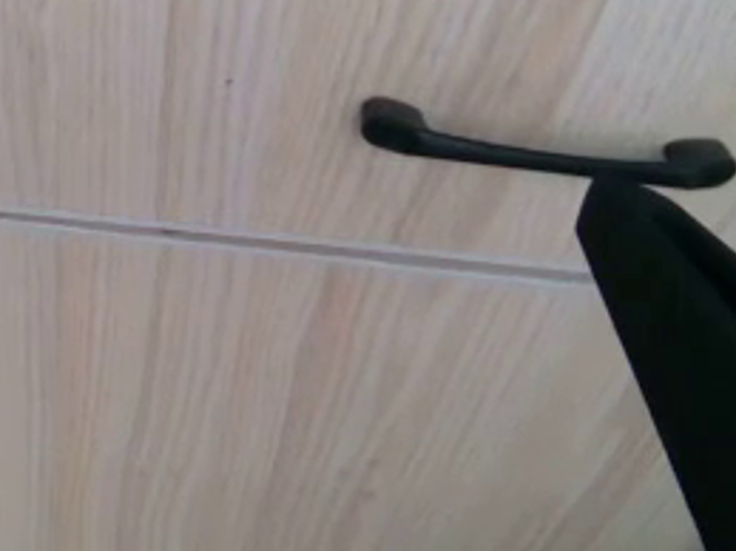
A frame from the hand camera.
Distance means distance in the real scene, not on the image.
dist the spot at pixel (126, 328) to the spot at pixel (521, 203)? Answer: 18.2 cm.
Give me the depth of the spot at pixel (126, 328). Answer: 42.9 cm.
How far away does the spot at pixel (524, 109) sit from the point where this was shot? Answer: 36.2 cm.
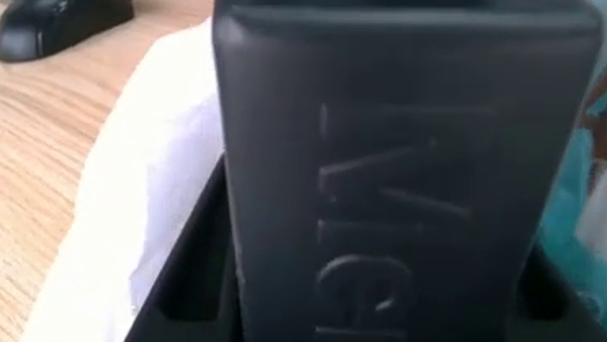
dist the spot at pixel (365, 159) to the spot at pixel (378, 223)? Answer: 0.9 cm.
Give me the depth of the spot at pixel (365, 159). Answer: 5.4 cm.
How far away does the spot at pixel (364, 282) sit from the point where this was shot? Answer: 6.5 cm.
